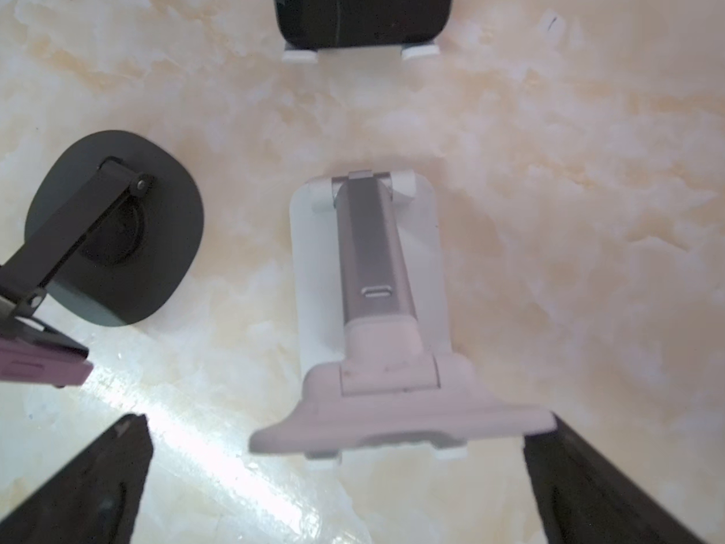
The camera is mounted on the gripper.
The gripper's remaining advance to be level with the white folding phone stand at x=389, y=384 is 0.008 m.
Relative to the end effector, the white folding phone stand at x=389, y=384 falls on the right.
